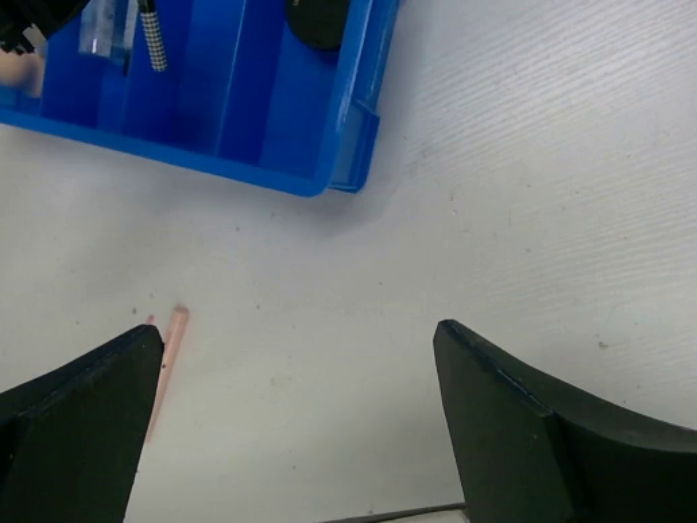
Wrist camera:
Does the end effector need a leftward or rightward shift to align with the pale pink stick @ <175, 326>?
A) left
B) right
A
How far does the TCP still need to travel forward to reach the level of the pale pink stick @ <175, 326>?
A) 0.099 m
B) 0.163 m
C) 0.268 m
B
